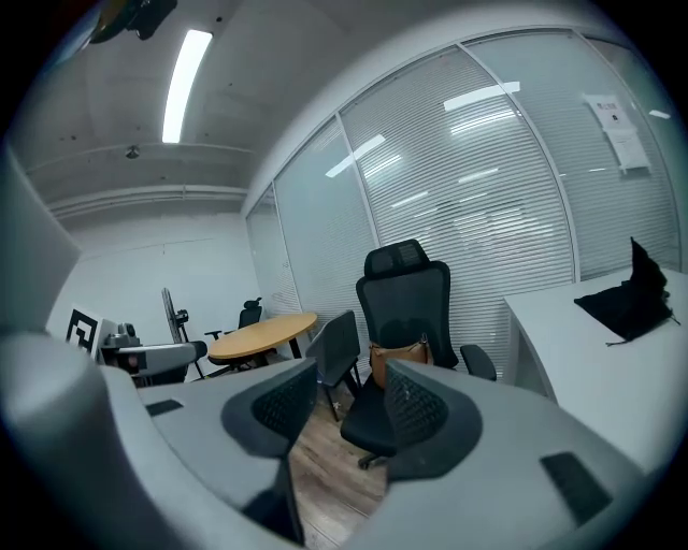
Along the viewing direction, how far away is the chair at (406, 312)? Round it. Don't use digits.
eighty-four centimetres

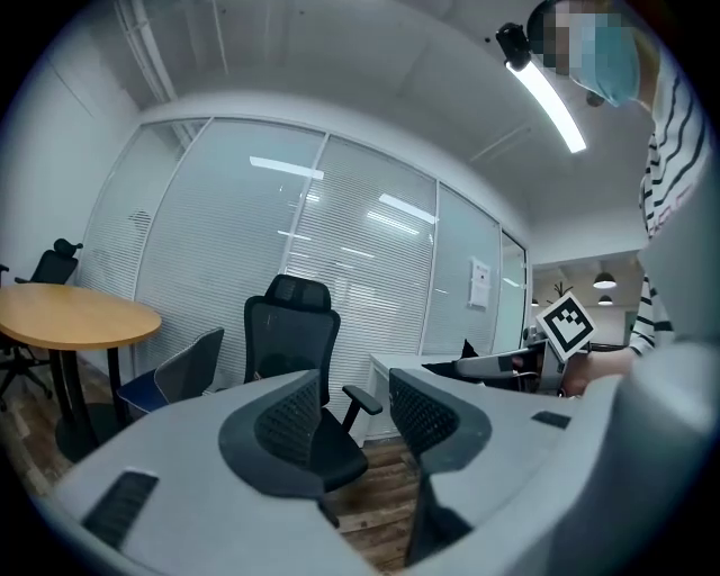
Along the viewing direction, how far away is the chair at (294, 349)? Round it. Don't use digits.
eighty-four centimetres

